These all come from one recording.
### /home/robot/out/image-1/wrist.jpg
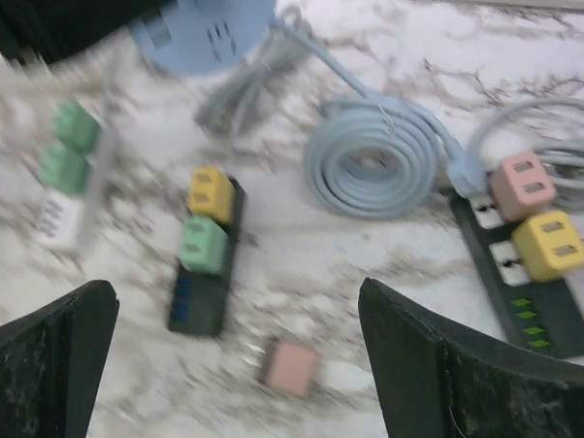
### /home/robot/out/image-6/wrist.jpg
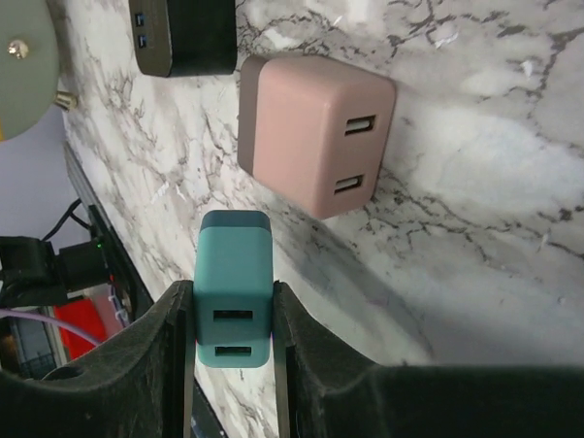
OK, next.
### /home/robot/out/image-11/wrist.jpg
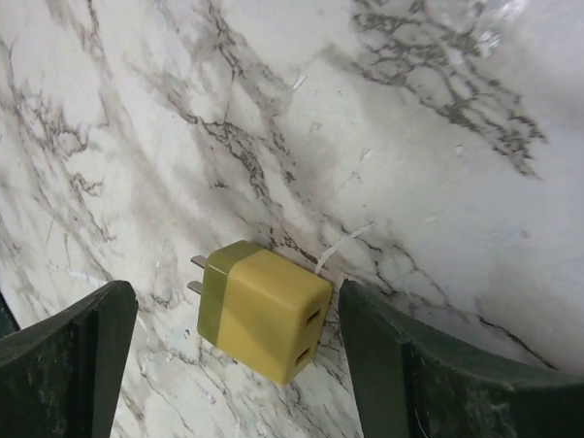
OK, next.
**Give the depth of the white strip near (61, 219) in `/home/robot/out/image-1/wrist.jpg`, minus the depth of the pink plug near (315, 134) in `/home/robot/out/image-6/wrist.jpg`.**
0.345m

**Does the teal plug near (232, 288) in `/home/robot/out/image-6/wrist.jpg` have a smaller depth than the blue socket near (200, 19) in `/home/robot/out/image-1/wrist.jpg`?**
Yes

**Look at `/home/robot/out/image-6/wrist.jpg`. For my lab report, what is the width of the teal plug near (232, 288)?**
0.025m

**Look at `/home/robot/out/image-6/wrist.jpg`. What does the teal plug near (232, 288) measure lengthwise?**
0.055m

